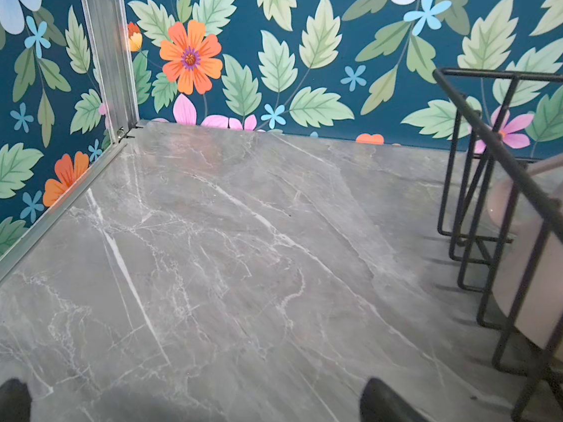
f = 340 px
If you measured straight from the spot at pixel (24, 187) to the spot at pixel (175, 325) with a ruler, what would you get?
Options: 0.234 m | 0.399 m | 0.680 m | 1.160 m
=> 0.234 m
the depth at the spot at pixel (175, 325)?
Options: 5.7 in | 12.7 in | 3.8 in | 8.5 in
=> 8.5 in
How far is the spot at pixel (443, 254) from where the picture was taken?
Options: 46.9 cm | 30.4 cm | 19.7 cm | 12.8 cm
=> 30.4 cm
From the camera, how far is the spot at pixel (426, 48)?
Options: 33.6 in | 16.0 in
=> 16.0 in
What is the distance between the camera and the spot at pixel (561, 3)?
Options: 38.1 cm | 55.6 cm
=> 38.1 cm
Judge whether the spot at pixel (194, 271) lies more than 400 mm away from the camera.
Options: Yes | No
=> No
